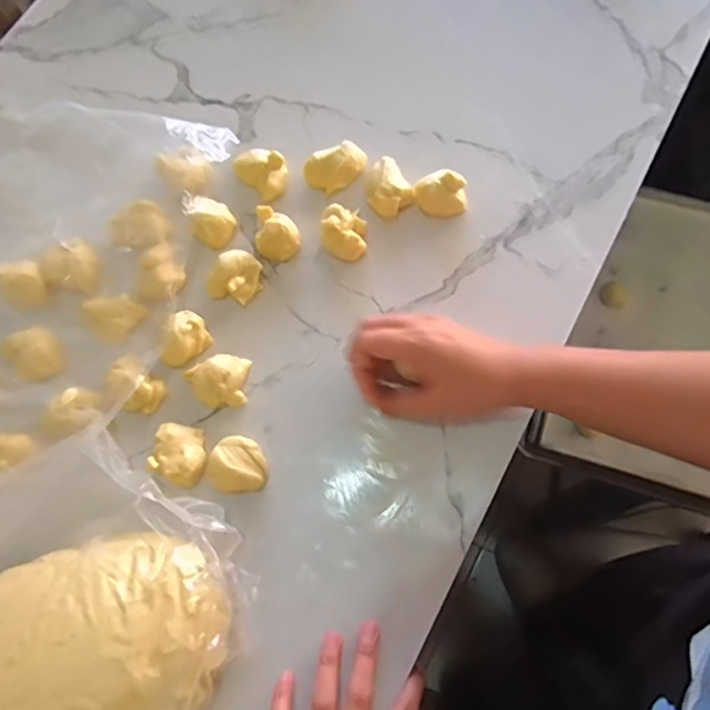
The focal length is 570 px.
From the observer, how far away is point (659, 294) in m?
0.762

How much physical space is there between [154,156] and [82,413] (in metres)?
0.227

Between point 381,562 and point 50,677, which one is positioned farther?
point 381,562

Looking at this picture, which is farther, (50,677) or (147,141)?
(147,141)

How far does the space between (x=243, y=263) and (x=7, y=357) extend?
0.190 m

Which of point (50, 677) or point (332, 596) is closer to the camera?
point (50, 677)

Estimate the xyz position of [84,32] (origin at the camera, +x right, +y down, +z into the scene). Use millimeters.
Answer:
(-259, -307, 560)

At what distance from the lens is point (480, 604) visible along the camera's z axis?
1.103 meters

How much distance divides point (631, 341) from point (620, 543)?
486mm

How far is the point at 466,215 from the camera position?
1.583ft

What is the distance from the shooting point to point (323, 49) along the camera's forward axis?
55.0 cm

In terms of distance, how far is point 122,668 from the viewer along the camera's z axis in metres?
0.336

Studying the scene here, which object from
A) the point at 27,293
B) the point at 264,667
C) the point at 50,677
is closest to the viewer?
the point at 50,677

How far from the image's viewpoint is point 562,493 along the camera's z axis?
3.574 ft

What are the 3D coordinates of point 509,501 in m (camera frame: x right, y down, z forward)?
(0.310, 0.294, 1.132)

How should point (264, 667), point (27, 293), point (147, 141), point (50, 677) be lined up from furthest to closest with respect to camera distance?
point (147, 141)
point (27, 293)
point (264, 667)
point (50, 677)

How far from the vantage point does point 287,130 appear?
0.519m

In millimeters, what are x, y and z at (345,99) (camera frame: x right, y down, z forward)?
(-8, -232, 528)

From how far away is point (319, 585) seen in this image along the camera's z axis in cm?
40.5

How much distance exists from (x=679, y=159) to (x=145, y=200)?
0.792 metres

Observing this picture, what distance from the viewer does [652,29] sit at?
0.539 metres

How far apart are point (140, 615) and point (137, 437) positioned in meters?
0.137

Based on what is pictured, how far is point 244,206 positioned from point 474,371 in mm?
250
